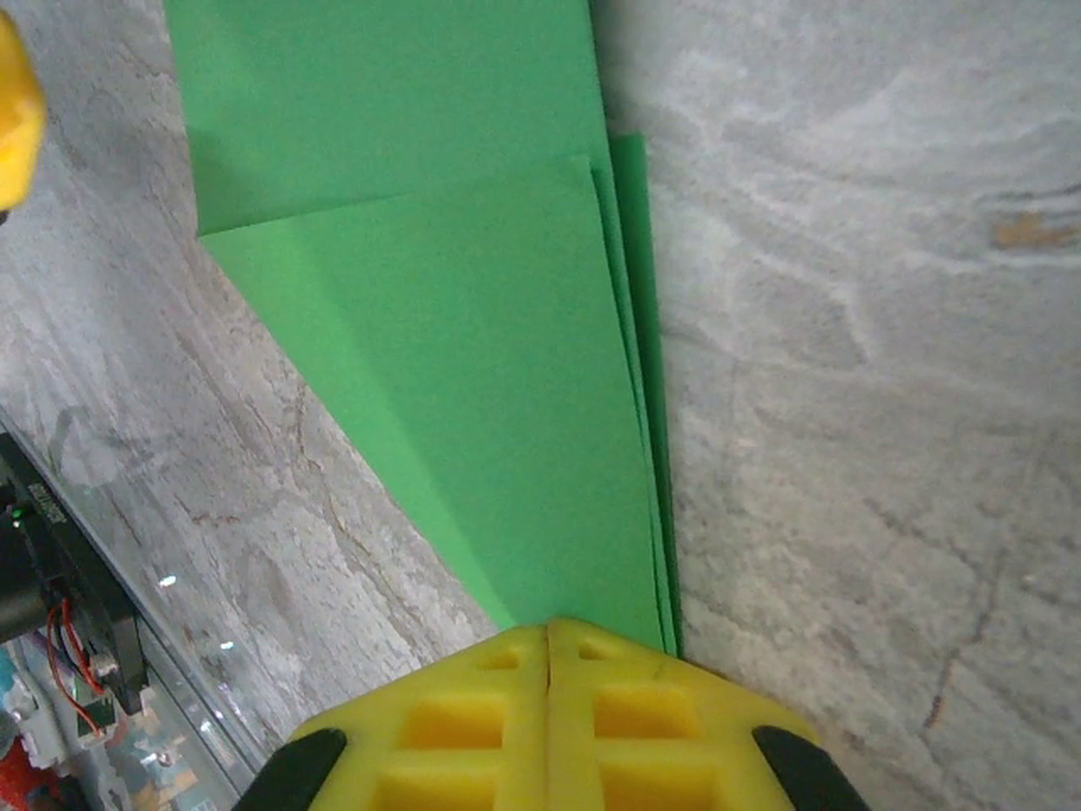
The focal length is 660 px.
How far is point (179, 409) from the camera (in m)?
0.18
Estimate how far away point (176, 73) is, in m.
0.13
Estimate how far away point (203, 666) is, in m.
0.23
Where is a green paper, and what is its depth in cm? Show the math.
Position in the image: (448, 320)
Endpoints: (395, 198), (480, 601)
Apparent size = √((480 − 395)² + (601 − 198)²) = 412 px
Actual size ≈ 6.1 cm
Depth = focal length × actual size / apparent size = 660 × 6.1 / 412 = 9.8 cm
